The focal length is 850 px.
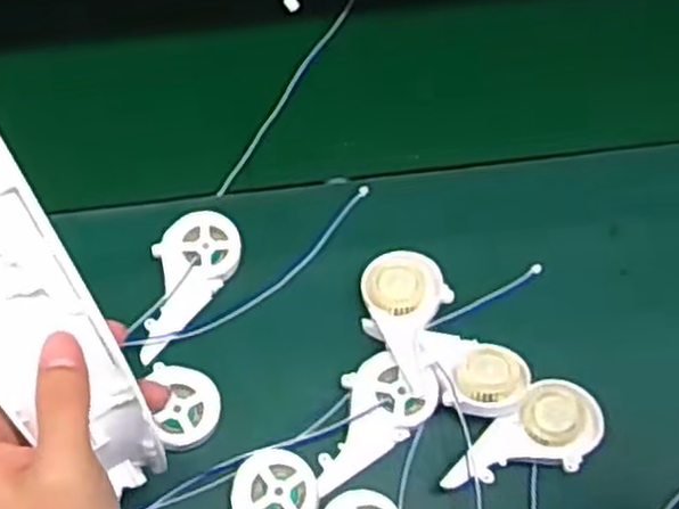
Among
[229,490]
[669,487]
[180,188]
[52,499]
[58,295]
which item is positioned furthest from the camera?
[180,188]

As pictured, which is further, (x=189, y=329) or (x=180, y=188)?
(x=180, y=188)

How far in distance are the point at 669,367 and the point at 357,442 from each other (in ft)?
0.61

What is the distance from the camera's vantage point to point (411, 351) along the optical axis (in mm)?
472

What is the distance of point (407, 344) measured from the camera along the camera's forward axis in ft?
1.56

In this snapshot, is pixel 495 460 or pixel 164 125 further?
pixel 164 125

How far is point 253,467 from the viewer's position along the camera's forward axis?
1.410ft

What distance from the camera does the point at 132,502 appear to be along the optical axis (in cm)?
42.0

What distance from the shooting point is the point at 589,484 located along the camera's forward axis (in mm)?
456

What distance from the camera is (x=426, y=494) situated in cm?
44.5

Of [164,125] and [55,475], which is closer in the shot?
[55,475]

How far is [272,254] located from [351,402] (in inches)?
4.12

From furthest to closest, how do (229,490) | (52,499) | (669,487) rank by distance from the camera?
(669,487) → (229,490) → (52,499)

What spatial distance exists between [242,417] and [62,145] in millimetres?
189

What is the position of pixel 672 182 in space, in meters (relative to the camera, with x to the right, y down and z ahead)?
(0.205, -0.042, 0.571)

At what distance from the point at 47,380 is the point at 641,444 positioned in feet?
1.08

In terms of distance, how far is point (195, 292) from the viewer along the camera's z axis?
48.0cm

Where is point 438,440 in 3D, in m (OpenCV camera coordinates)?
(0.053, 0.101, 0.464)

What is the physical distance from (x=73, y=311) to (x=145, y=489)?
0.448 ft

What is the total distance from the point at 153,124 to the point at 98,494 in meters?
0.27

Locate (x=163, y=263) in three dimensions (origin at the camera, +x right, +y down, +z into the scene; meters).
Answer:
(-0.102, 0.005, 0.481)

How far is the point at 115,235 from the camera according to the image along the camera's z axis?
0.48 metres

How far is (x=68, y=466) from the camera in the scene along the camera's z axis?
29.3 cm
